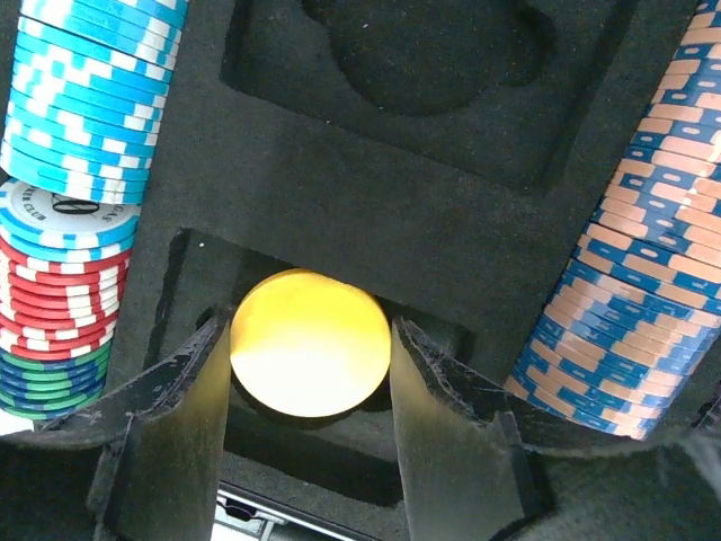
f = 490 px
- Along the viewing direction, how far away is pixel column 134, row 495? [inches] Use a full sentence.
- Pixel column 134, row 495 lies at roughly 2.3 inches from the camera.
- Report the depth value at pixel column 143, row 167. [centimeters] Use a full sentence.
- The range from the camera to pixel column 143, row 167 is 12.8 centimeters.
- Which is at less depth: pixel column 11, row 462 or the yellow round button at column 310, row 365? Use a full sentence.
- Out of pixel column 11, row 462 and the yellow round button at column 310, row 365, closest to the camera is pixel column 11, row 462.
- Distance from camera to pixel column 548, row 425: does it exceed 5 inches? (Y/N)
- N
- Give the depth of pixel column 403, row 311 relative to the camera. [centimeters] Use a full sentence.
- The depth of pixel column 403, row 311 is 14.8 centimeters.
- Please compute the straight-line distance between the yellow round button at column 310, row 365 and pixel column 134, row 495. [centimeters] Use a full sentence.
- The distance from the yellow round button at column 310, row 365 to pixel column 134, row 495 is 8.6 centimeters.
